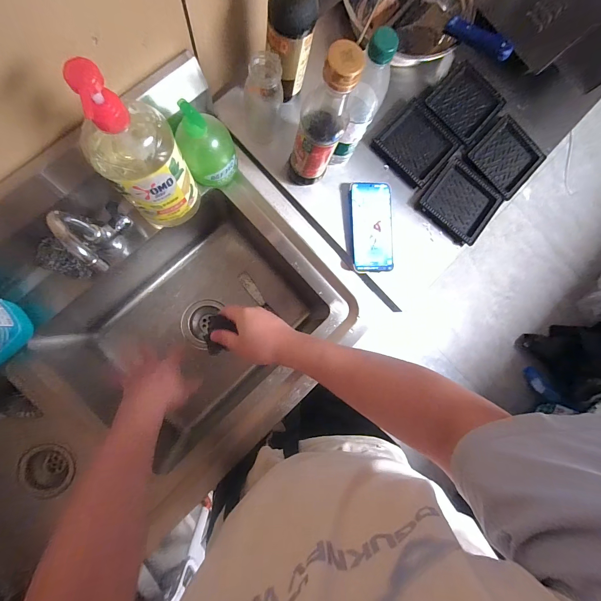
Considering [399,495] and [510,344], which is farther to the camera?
[510,344]

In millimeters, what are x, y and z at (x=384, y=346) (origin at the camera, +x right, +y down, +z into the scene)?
(473, 257, 1725)

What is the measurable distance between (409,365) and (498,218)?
1837 mm

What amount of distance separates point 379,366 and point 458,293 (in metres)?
1.57

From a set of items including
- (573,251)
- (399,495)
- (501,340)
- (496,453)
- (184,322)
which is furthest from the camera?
(573,251)

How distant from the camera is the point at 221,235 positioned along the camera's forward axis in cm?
77.8

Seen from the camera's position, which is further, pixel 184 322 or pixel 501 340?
pixel 501 340

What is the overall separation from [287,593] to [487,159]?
2.514 ft

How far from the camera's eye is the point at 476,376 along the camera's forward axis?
1.68m

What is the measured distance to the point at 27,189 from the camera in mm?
468

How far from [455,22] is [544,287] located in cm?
180.9

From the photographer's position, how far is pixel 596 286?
1948mm

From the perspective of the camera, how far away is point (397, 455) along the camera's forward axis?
52.6 centimetres

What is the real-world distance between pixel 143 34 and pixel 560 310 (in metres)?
2.36

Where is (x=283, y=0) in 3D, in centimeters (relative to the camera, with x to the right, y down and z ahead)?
(-2.3, -40.3, 41.3)

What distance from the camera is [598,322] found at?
1842 mm

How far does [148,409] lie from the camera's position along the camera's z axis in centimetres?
42.0

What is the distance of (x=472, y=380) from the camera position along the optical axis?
1.68 m

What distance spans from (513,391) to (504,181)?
1.47 metres

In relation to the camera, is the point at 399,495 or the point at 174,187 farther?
the point at 174,187

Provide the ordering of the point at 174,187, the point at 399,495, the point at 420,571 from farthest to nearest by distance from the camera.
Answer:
the point at 174,187 → the point at 399,495 → the point at 420,571

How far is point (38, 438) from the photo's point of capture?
30.40 inches

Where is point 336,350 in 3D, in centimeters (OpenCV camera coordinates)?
(4.6, 6.4, 39.4)
